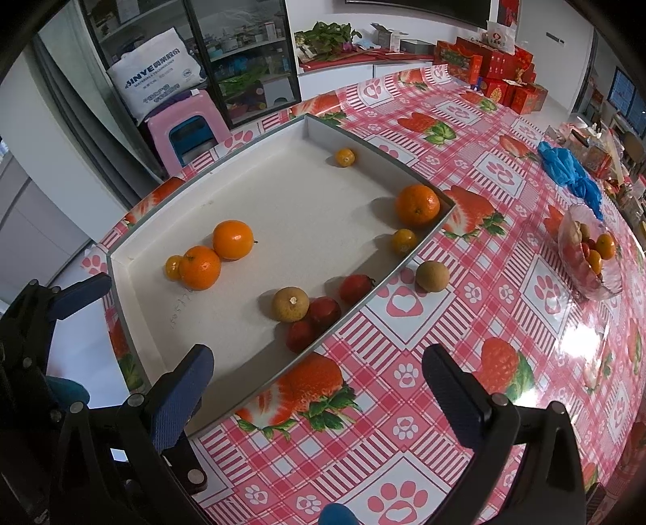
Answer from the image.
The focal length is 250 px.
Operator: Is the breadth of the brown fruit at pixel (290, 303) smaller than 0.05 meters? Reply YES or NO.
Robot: YES
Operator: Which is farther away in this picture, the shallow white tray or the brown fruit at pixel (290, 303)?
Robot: the shallow white tray
